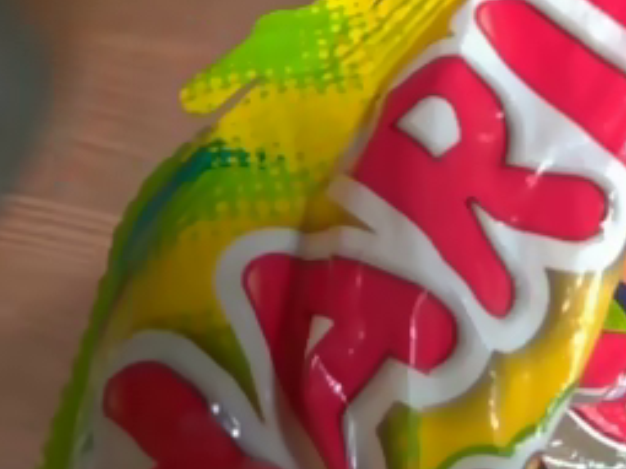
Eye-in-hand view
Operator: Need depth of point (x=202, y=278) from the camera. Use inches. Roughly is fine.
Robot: 3 in
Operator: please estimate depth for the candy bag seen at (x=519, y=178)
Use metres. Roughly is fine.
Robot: 0.07 m
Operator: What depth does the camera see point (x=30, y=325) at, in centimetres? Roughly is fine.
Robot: 48 cm
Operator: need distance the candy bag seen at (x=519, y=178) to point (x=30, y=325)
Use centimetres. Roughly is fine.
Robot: 45 cm
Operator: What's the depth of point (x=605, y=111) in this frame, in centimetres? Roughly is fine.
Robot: 8 cm
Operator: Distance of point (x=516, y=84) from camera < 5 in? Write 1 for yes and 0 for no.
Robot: 1
